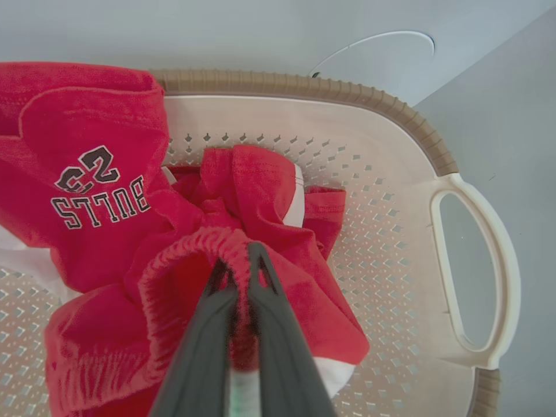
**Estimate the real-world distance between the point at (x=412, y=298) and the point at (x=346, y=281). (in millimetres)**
about 58 mm

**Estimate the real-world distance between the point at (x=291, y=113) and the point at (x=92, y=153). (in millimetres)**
about 131 mm

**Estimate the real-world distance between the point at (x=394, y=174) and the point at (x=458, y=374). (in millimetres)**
about 138 mm

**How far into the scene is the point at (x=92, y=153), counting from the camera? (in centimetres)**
about 14.0 cm

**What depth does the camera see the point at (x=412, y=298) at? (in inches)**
about 8.1 in

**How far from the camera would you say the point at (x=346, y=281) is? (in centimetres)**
about 25.0 cm

